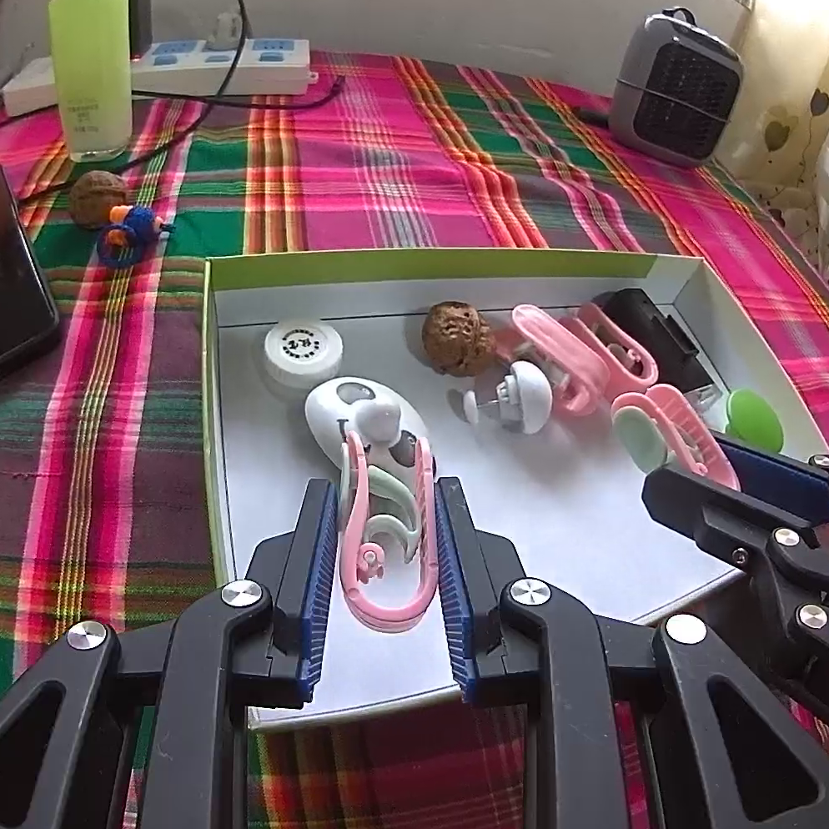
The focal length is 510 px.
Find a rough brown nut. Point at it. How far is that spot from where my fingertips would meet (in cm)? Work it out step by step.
Where the fingertips would meet: at (381, 497), depth: about 13.1 cm
Rough brown nut: at (458, 336), depth: about 17.9 cm
Forward = object depth - fingertip depth = 17.9 - 13.1 = 4.8 cm
Right of the fingertips: about 2.7 cm
Down from the fingertips: about -4.4 cm
Distance = sqrt(forward^2 + right^2 + down^2) = sqrt(4.8^2 + 2.7^2 + (-4.4)^2) = 7.0 cm
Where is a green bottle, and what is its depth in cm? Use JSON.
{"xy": [87, 17], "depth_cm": 19.5}
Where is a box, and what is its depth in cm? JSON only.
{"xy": [560, 490], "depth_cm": 17.1}
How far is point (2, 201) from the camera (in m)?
0.207
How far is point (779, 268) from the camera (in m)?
0.324
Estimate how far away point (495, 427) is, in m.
0.184
